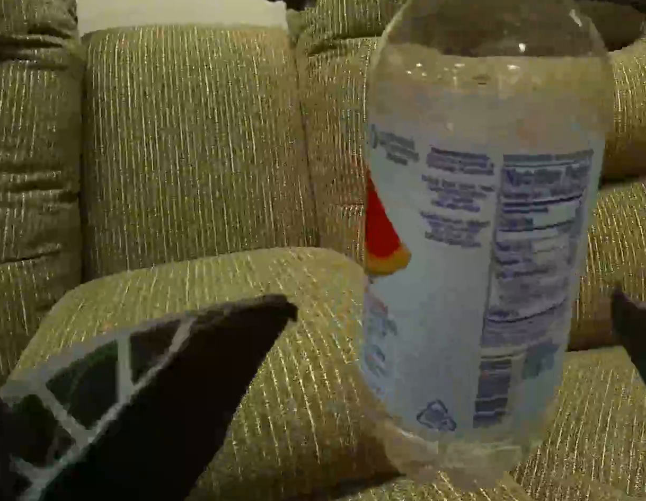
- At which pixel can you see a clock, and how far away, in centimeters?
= clock not found
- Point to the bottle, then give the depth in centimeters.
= [477, 236], 12.0cm
